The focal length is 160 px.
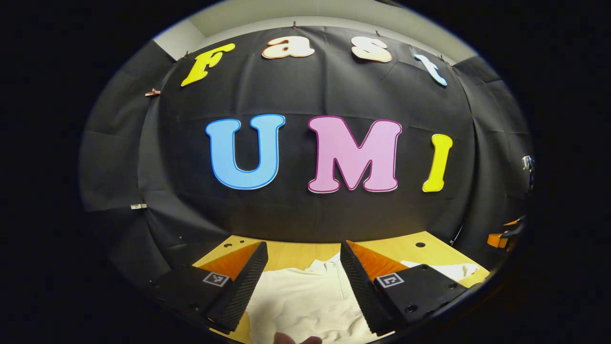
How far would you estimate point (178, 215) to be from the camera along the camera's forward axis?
58.3 cm

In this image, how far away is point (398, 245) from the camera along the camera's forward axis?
55.2 cm

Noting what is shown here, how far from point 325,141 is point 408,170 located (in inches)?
15.11

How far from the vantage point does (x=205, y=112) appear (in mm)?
519

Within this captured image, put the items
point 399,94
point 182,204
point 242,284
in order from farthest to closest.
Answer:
point 182,204
point 399,94
point 242,284

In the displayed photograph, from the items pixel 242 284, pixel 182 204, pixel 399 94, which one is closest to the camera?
pixel 242 284

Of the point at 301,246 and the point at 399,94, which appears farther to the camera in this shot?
the point at 301,246

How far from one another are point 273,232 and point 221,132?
552 millimetres

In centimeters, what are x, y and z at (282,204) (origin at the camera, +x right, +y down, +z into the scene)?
(-8.9, 13.2, 60.7)

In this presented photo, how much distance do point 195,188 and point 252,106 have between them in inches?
19.48

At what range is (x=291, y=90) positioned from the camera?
20.02 inches

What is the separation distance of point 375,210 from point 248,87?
80.3 centimetres

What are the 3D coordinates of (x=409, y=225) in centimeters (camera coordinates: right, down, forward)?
(52.7, 28.7, 60.2)

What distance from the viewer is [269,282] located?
0.39 metres

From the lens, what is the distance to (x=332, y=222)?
62.0 centimetres

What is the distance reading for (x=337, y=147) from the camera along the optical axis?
54.1 centimetres

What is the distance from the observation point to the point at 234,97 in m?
0.51

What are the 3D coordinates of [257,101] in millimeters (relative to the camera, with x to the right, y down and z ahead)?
(-187, -332, 518)

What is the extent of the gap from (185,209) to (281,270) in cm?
60.5

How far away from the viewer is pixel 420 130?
504 millimetres

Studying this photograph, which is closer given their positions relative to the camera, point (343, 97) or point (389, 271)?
point (389, 271)

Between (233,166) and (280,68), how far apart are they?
20.21 inches

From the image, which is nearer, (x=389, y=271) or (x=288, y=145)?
(x=389, y=271)
